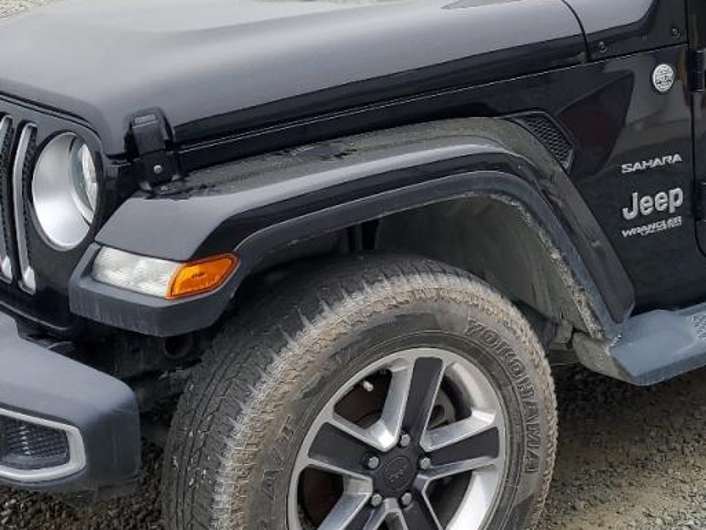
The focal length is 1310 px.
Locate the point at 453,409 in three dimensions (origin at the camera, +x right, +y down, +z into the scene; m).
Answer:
(0.23, 0.32, 2.98)

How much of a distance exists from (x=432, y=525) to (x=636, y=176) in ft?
3.14

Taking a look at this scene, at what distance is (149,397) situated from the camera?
311 centimetres

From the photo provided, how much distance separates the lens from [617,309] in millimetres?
3148

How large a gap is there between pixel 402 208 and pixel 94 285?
0.62m

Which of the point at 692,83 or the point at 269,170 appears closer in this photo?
the point at 269,170

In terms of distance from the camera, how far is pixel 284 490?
272 centimetres

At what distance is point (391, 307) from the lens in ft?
8.92

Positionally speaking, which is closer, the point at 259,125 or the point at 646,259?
the point at 259,125

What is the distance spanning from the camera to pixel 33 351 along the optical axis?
9.06 ft

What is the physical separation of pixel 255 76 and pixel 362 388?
0.71 metres

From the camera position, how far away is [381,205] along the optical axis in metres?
2.69

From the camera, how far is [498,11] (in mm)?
3007

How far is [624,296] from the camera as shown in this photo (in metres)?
3.17

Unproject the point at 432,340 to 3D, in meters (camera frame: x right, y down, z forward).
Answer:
(0.17, 0.16, 2.80)

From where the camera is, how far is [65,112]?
9.20 ft

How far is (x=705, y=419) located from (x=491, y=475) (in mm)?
1191

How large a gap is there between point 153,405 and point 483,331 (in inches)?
32.7

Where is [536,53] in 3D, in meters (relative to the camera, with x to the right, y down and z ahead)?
(0.42, -0.49, 2.97)

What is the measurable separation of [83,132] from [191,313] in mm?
479
